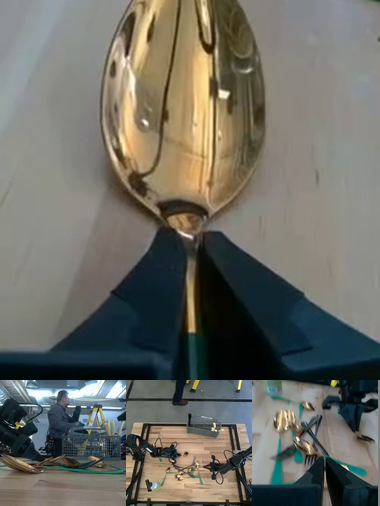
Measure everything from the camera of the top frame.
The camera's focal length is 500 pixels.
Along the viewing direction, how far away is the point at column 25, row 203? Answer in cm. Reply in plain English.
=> Its depth is about 11.3 cm.
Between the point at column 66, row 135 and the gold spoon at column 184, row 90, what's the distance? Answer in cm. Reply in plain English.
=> I'd say 3.3 cm.
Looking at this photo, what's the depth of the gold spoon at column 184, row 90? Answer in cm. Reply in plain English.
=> I'd estimate 11.7 cm.
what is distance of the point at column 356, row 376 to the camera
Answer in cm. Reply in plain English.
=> I'd say 4.2 cm.
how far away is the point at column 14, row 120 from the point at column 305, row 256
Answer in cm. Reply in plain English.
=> Approximately 8.0 cm.
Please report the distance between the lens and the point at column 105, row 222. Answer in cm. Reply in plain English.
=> It's about 11.3 cm away.
